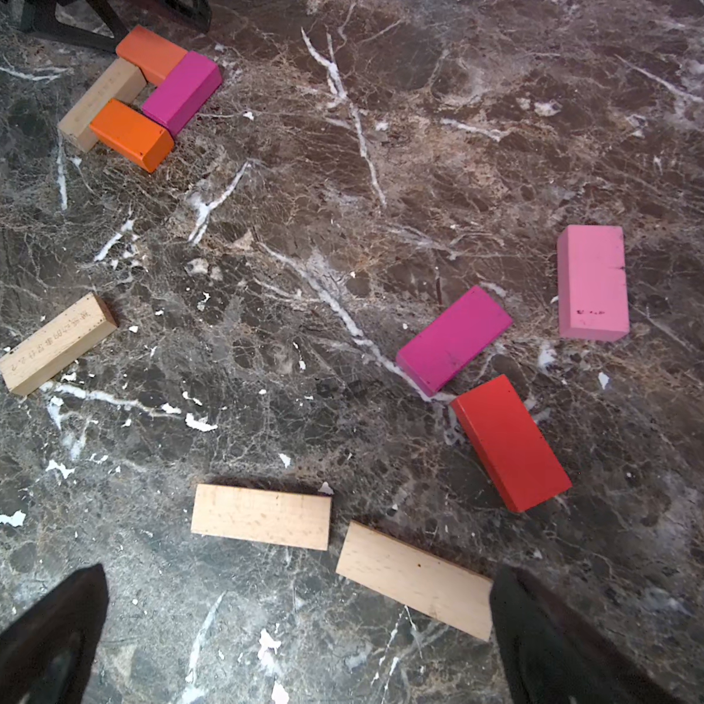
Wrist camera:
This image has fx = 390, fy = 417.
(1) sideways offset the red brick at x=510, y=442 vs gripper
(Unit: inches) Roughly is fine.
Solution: 4 inches to the right, more or less.
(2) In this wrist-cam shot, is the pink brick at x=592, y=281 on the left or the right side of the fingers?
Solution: My answer: right.
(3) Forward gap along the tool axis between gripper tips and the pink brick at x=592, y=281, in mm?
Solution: Approx. 154 millimeters.
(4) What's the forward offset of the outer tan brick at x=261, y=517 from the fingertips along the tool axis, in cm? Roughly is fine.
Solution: Something like 9 centimeters.
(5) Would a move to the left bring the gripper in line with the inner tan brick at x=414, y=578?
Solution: no
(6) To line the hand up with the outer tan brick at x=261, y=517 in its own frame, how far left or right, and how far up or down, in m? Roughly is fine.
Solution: The sideways and vertical offset from the gripper's axis to the outer tan brick at x=261, y=517 is 0.02 meters to the left and 0.08 meters down.
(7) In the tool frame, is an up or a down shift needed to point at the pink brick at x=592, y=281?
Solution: In gripper coordinates, pointing straight at the pink brick at x=592, y=281 requires the gripper to move up.
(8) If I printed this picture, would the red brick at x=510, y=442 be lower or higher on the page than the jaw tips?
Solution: The red brick at x=510, y=442 is higher in the picture.
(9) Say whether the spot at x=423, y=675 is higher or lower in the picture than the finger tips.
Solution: In the picture, the spot at x=423, y=675 appears lower than the finger tips.
